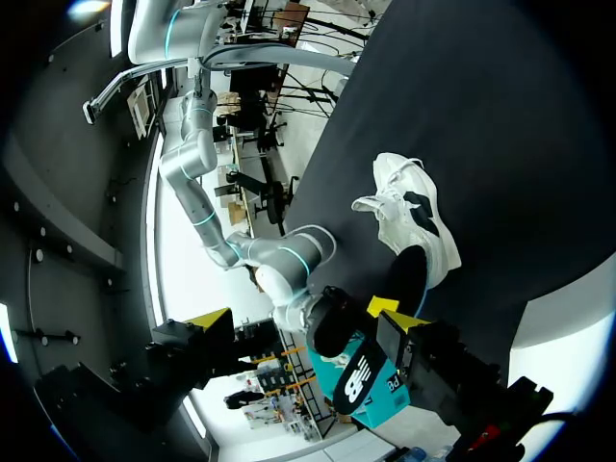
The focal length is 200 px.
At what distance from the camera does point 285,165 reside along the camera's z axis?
10.844 ft

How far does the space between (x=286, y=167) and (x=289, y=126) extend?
72.0cm

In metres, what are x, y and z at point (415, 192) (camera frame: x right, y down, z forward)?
(0.202, -0.079, 0.331)

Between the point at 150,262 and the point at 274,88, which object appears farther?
the point at 150,262

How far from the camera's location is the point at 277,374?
2415 millimetres

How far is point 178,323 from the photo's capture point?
0.065 m

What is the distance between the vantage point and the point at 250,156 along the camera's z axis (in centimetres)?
422.6

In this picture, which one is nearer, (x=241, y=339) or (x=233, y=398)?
(x=233, y=398)

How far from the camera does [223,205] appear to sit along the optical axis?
11.456ft

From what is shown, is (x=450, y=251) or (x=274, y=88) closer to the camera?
(x=450, y=251)

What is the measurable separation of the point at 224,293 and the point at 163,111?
189.22 inches

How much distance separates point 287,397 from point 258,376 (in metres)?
0.811

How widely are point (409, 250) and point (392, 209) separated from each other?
76 mm

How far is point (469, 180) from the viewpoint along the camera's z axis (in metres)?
0.256

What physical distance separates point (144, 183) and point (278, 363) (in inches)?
153.83

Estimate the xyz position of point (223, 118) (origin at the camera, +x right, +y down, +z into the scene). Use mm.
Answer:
(-1272, -1816, 2591)

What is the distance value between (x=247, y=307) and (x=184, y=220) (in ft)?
6.449

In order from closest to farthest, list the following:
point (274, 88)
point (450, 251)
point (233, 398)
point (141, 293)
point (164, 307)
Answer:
point (450, 251) < point (274, 88) < point (233, 398) < point (141, 293) < point (164, 307)

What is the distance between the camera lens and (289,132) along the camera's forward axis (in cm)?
291.4

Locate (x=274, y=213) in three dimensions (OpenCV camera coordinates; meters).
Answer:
(-0.408, -0.299, 2.640)

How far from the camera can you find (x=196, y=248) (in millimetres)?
3185

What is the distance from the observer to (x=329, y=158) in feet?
2.139

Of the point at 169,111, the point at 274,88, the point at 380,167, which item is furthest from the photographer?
the point at 169,111
